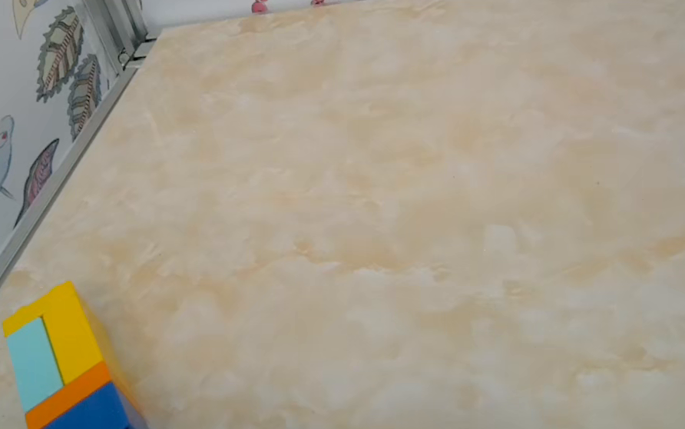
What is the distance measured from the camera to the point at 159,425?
0.639ft

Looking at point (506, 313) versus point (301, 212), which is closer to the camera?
point (506, 313)

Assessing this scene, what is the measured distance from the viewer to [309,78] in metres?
0.348

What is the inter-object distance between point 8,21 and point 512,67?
360 millimetres

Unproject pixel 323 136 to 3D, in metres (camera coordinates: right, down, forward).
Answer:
(-0.013, -0.043, 0.304)

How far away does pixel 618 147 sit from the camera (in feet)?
0.870

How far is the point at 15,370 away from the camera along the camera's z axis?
0.180 metres

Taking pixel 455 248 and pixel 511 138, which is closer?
pixel 455 248

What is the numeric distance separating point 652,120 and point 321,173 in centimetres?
16.1

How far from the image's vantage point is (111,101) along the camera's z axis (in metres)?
0.394

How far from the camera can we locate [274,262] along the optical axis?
0.798 ft

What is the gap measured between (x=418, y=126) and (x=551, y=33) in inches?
4.35

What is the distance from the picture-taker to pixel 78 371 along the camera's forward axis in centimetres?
17.7

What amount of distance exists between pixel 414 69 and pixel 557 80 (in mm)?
80

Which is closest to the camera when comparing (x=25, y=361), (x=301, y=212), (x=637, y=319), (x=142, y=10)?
(x=25, y=361)

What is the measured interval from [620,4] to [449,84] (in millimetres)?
120

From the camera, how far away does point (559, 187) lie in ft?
0.830

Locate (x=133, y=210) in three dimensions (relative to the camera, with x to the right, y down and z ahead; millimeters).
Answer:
(-121, -2, 282)

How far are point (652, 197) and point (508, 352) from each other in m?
0.098

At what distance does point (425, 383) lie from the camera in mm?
196

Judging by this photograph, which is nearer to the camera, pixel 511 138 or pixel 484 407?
pixel 484 407

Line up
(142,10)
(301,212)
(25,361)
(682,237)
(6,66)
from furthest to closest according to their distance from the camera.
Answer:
1. (142,10)
2. (6,66)
3. (301,212)
4. (682,237)
5. (25,361)

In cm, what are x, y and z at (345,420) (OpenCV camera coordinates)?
(0.0, 7.0, 19.0)
